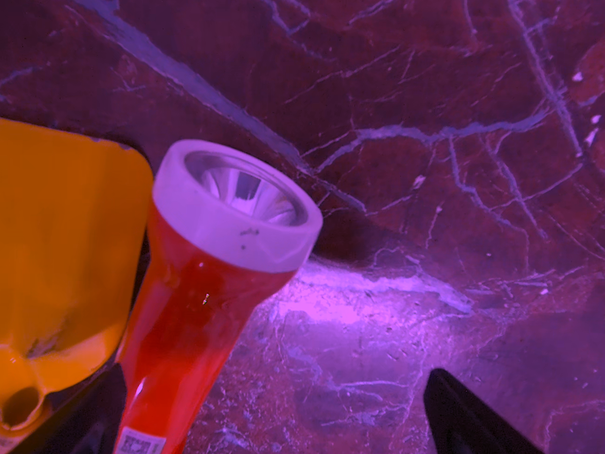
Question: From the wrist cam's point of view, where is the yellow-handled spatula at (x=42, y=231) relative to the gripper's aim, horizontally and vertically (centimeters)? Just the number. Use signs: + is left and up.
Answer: (+7.7, +3.5)

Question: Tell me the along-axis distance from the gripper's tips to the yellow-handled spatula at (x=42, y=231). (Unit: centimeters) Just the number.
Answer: 2.8

